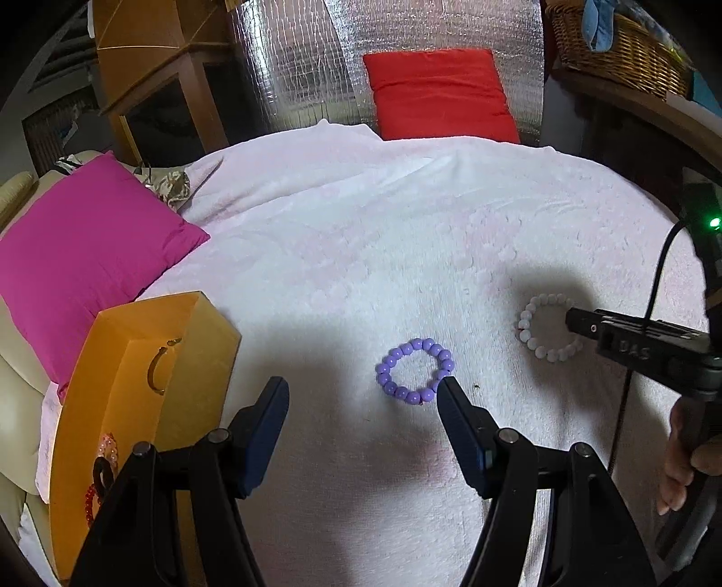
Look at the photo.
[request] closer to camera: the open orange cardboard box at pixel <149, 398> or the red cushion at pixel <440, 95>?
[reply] The open orange cardboard box is the nearer one.
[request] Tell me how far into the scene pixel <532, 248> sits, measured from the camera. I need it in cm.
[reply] Maybe 24.7 cm.
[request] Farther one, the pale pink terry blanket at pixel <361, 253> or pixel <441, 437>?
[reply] the pale pink terry blanket at pixel <361, 253>
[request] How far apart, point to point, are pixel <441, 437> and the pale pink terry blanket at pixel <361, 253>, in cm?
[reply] roughly 19.4 cm
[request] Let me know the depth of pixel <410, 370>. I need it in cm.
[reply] 19.1 cm.
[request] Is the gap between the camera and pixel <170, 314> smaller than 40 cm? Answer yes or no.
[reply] yes
